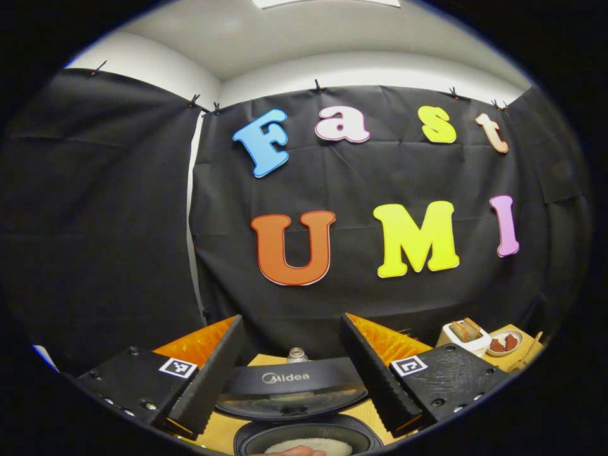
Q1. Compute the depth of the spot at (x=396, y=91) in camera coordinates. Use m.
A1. Approximately 0.656 meters

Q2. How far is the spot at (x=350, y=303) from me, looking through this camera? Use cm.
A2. Approximately 65.0 centimeters

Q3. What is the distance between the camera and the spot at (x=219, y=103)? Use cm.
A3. Approximately 89.2 centimeters

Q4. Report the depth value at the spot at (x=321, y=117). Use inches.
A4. Approximately 28.9 inches

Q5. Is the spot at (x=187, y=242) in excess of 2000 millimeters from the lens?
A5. No

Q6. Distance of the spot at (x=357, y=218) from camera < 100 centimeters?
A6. Yes

